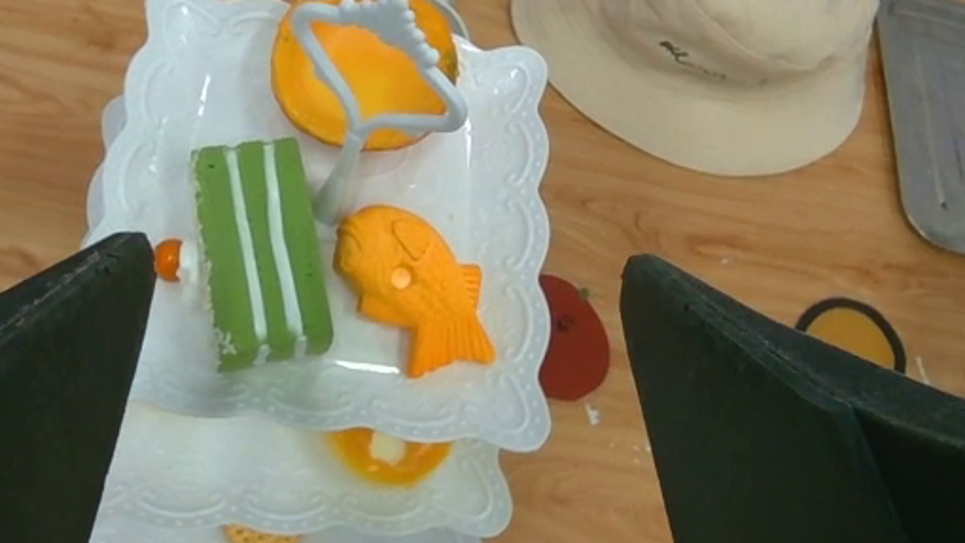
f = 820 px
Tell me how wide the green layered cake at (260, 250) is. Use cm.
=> The green layered cake at (260, 250): about 3.3 cm.
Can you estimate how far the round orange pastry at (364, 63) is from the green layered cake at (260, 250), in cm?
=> Somewhere around 7.4 cm.
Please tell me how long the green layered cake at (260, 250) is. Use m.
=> close to 0.066 m
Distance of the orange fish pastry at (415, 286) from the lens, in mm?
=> Roughly 252 mm.
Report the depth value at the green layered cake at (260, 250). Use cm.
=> It's about 23.6 cm away.
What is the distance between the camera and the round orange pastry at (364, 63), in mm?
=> The depth is 271 mm.
